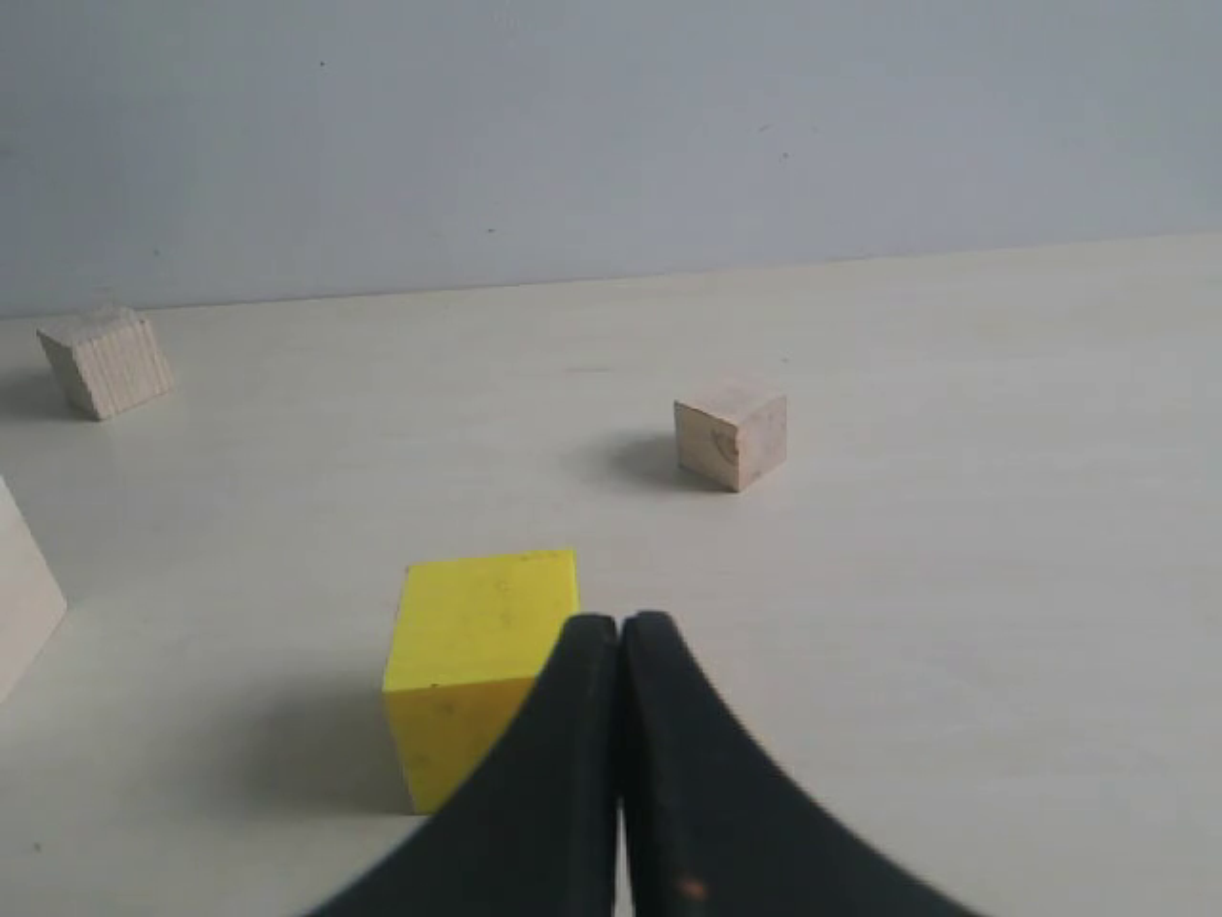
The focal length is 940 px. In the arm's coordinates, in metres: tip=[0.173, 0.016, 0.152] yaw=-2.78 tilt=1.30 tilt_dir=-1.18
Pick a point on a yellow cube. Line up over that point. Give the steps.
Yellow cube: at (482, 619)
Spot straight below the gripper: below the picture
Offset right in the picture ≈ -0.053 m
Offset up in the picture ≈ 0.135 m
Picture right, in the arm's axes = (cos(yaw), sin(yaw)) = (cos(-2.78), sin(-2.78)) = (-0.935, -0.354)
Picture up, in the arm's axes = (-sin(yaw), cos(yaw)) = (0.354, -0.935)
Move = offset right · picture right + offset up · picture up = -0.053 · (-0.935, -0.354) + 0.135 · (0.354, -0.935) = (0.097, -0.107) m
Target = tip + move = (0.173, 0.016) + (0.097, -0.107) = (0.270, -0.091) m
Distance to move = √(0.097² + (-0.107)²) = 0.144 m
Lined up before moving (within 0.02 m)? 0.144 ≥ 0.02, so no
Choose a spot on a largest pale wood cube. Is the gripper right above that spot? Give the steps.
Largest pale wood cube: at (31, 600)
Spot straight below the gripper: below the picture
Offset right in the picture ≈ -0.259 m
Offset up in the picture ≈ 0.205 m
Picture right, in the arm's axes = (cos(yaw), sin(yaw)) = (cos(-2.78), sin(-2.78)) = (-0.935, -0.354)
Picture up, in the arm's axes = (-sin(yaw), cos(yaw)) = (0.354, -0.935)
Move = offset right · picture right + offset up · picture up = -0.259 · (-0.935, -0.354) + 0.205 · (0.354, -0.935) = (0.315, -0.100) m
Target = tip + move = (0.173, 0.016) + (0.315, -0.100) = (0.488, -0.084) m
Distance to move = √(0.315² + (-0.100)²) = 0.330 m
Lined up (within 0.02 m)? 0.330 ≥ 0.02, so no
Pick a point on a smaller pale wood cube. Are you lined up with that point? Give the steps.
Smaller pale wood cube: at (728, 428)
Spot straight below the gripper: below the picture
Offset right in the picture ≈ 0.045 m
Offset up in the picture ≈ 0.276 m
Picture right, in the arm's axes = (cos(yaw), sin(yaw)) = (cos(-2.78), sin(-2.78)) = (-0.935, -0.354)
Picture up, in the arm's axes = (-sin(yaw), cos(yaw)) = (0.354, -0.935)
Move = offset right · picture right + offset up · picture up = 0.045 · (-0.935, -0.354) + 0.276 · (0.354, -0.935) = (0.056, -0.274) m
Target = tip + move = (0.173, 0.016) + (0.056, -0.274) = (0.229, -0.258) m
Distance to move = √(0.056² + (-0.274)²) = 0.280 m
Lined up (within 0.02 m)? 0.280 ≥ 0.02, so no
